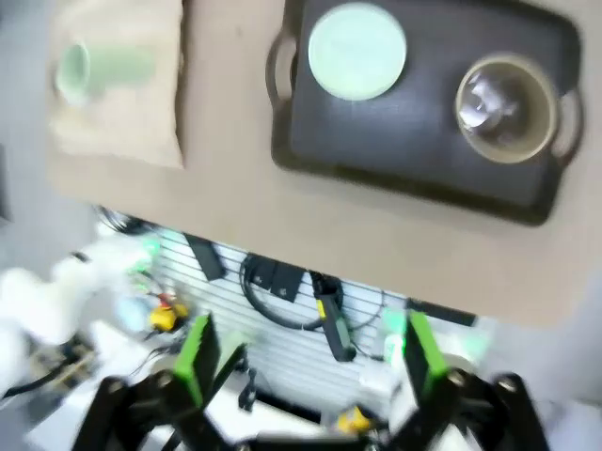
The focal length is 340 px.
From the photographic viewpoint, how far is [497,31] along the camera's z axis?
0.323 meters

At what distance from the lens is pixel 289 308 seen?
30.17 inches

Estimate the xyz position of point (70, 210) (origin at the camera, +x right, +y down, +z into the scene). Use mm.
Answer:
(-1708, -165, 2065)

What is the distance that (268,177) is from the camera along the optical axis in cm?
50.6

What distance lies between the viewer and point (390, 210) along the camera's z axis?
462 millimetres

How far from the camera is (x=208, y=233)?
58.5cm

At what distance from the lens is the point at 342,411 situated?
84.1 cm

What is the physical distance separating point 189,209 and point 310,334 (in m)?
0.405

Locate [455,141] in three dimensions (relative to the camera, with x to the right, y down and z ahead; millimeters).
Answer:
(192, -118, 395)

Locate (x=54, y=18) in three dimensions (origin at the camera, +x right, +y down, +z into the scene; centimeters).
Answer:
(-60.9, -52.3, 53.8)

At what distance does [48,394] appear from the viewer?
7.559ft

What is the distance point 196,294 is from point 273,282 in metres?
0.251

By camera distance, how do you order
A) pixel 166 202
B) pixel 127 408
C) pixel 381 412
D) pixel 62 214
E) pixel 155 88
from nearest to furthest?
1. pixel 127 408
2. pixel 155 88
3. pixel 166 202
4. pixel 381 412
5. pixel 62 214

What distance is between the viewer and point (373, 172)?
44.6cm

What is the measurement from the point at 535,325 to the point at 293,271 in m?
0.478

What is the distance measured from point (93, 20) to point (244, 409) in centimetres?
102.7

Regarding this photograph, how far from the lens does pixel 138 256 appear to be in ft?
2.707

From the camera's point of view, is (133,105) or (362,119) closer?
(362,119)

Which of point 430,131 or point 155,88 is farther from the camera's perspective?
point 155,88

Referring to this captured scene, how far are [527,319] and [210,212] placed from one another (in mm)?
553

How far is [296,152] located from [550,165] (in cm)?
35.0

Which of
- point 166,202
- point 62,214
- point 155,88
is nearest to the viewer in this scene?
point 155,88

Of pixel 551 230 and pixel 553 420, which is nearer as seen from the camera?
pixel 551 230
